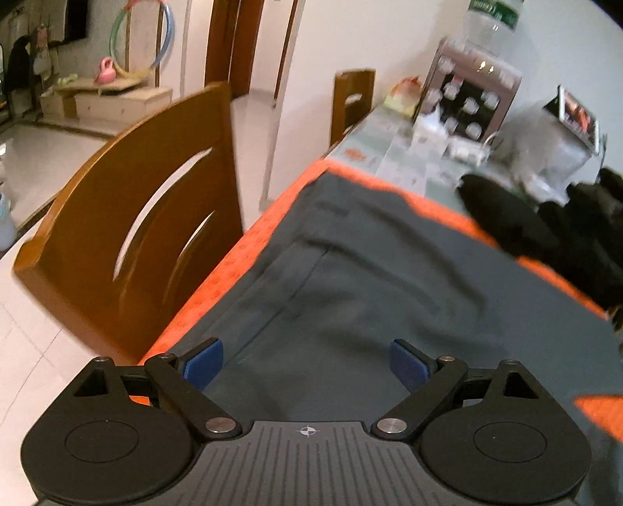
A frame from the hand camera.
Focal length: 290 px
Q: Depth reading at the chair at column 129, row 217, in centimeters?
A: Roughly 27.3 centimeters.
Q: Depth reading at the spot at column 452, row 387, in centimeters?
A: Roughly 7.2 centimeters.
Q: Depth reading at the spot at column 268, row 204, in centimeters?
A: Roughly 157.0 centimeters.
